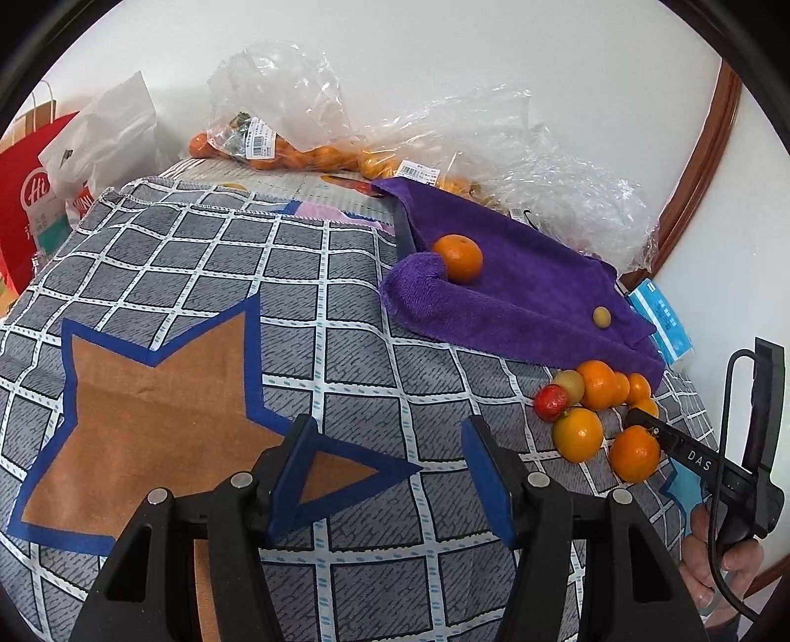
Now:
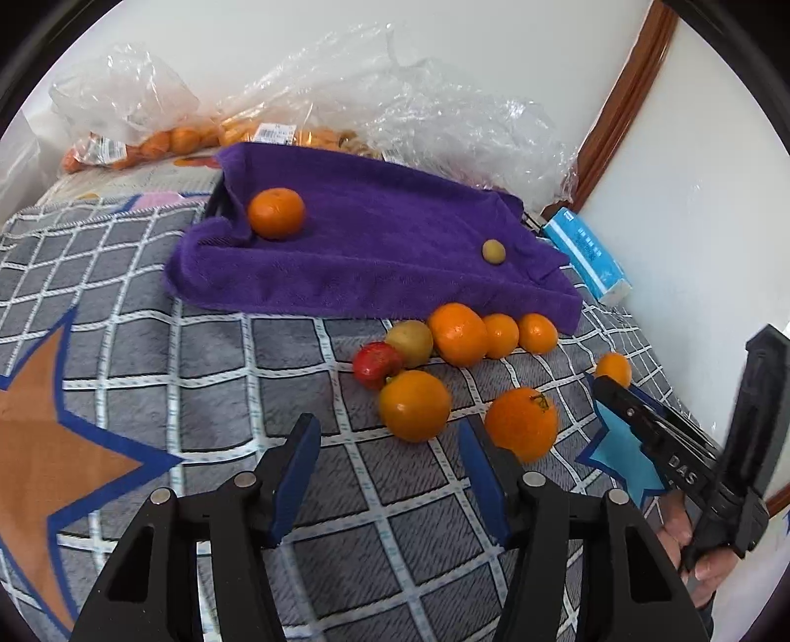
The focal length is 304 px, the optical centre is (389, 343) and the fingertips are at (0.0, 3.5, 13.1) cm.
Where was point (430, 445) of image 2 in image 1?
[581, 466]
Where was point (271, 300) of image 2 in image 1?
[476, 337]
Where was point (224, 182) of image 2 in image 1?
[408, 216]
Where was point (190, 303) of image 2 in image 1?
[403, 326]
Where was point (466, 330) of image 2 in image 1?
[604, 382]
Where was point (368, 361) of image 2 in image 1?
[552, 398]
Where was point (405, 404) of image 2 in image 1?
[584, 432]
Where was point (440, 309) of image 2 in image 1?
[587, 363]
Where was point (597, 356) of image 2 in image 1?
[670, 414]
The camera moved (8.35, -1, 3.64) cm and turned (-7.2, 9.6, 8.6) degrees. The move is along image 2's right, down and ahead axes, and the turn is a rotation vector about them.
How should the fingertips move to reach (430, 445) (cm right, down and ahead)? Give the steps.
In image 1: (581, 466)
Lens distortion: too large to triangulate
Depth by eye: about 14.5 cm
Right of the camera: about 2.0 cm
Down from the camera: about 5.1 cm
From the fingertips = (right, down, depth) - fingertips = (2.0, 5.1, 14.5) - (0.0, 3.5, 13.1) = (2.0, 1.6, 1.4) cm
Between the fingers? no
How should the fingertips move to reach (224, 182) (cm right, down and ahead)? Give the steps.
In image 1: (408, 216)
Lens distortion: too large to triangulate
Depth by eye: about 18.1 cm
Right of the camera: about -12.4 cm
Down from the camera: about -12.1 cm
From the fingertips = (right, down, depth) - fingertips = (-12.4, -12.1, 18.1) - (0.0, 3.5, 13.1) = (-12.4, -15.6, 5.0) cm
Between the fingers? no
